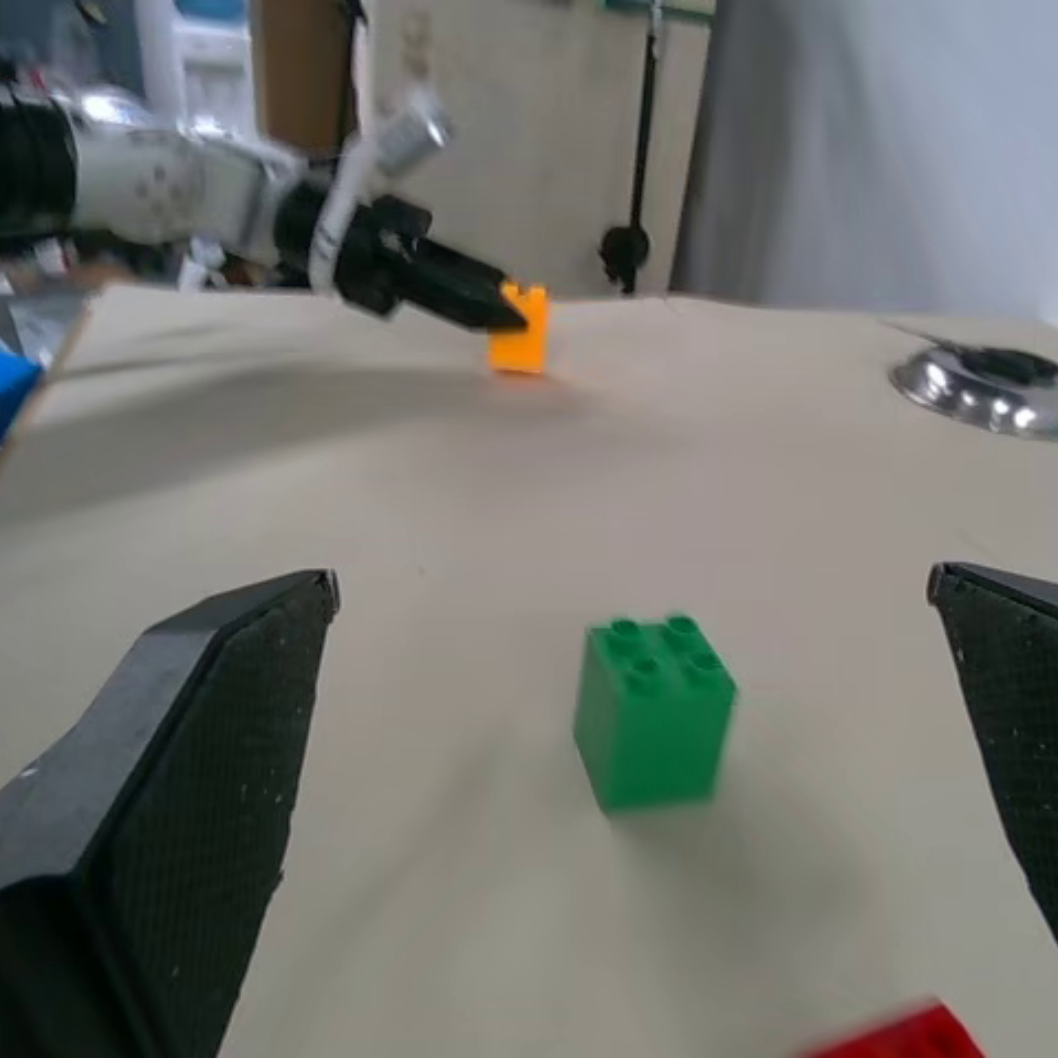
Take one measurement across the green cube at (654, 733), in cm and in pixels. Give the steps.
Physical span ≈ 5.0 cm
Endpoints: (650, 621), (658, 808)
Apparent span = sqrt((658 - 650)^2 + (808 - 621)^2) = 187 px
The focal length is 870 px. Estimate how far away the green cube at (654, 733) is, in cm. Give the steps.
Depth = focal length * physical span / apparent span = 870 * 5.0 / 187 = 23.3 cm
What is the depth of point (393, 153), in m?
0.453
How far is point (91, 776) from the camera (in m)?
0.060
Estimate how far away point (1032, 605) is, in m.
0.084
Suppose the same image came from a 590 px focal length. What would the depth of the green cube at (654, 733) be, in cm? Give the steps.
Depth = focal length * physical span / apparent span = 590 * 5.0 / 187 = 15.8 cm
